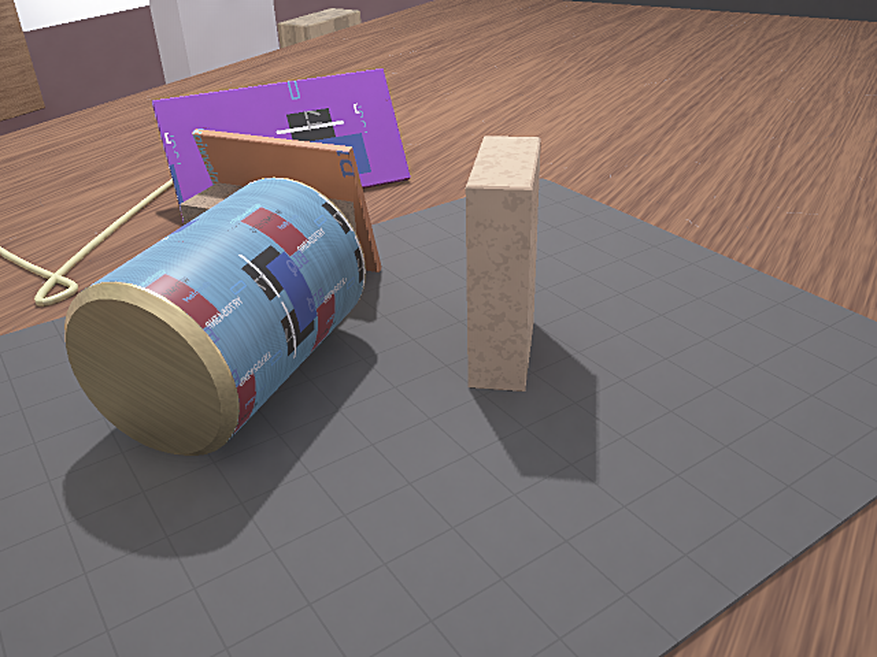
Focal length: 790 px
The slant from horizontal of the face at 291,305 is 72 degrees.
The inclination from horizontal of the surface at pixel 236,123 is 58 degrees.
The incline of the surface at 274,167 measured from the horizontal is 75 degrees.
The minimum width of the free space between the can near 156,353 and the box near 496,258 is 2.0 inches.
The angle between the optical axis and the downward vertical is 58 degrees.
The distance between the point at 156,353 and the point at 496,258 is 5.0 inches.
